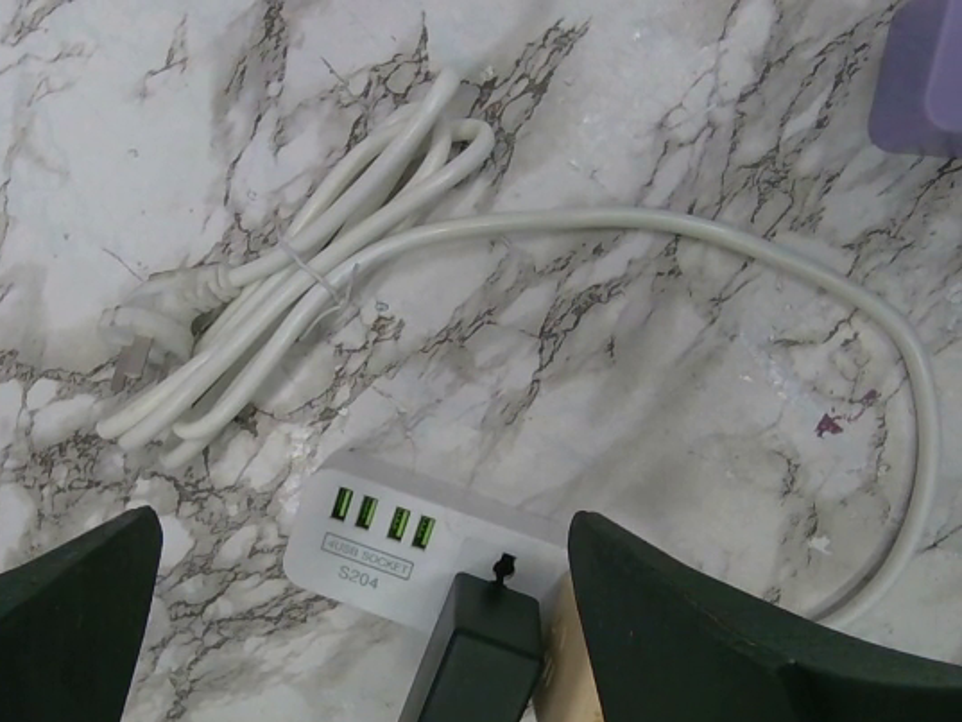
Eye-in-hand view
Q1. left/right distance from the fingertips to the purple power strip @ <916, 117>
Give it in cm. Roughly is fine.
A1. 17 centimeters to the right

Q2. Test item: indicate whether the black adapter @ <479, 672> is located left or right of the gripper.
A2. Right

Q3. From where this photo was taken, how far away is the purple power strip @ <916, 117> (cm)? Roughly is fine.
A3. 22 centimeters

Q4. How far off is the black adapter @ <479, 672> from whoever took this picture (cm)? Roughly is fine.
A4. 21 centimeters

